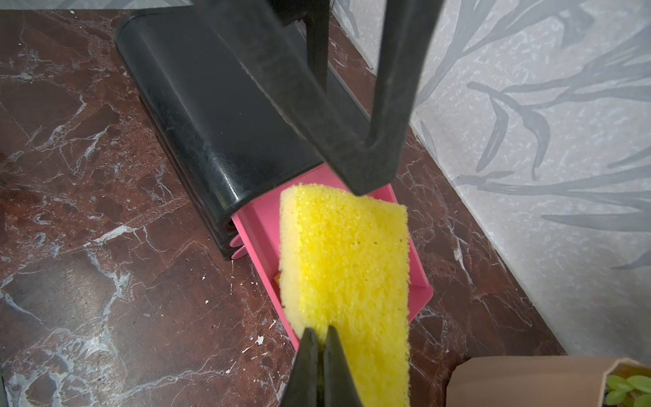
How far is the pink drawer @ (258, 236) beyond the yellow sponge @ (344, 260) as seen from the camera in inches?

About 4.6 in.

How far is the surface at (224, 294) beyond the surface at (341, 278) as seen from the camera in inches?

About 8.0 in.

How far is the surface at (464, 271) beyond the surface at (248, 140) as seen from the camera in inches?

About 10.0 in.

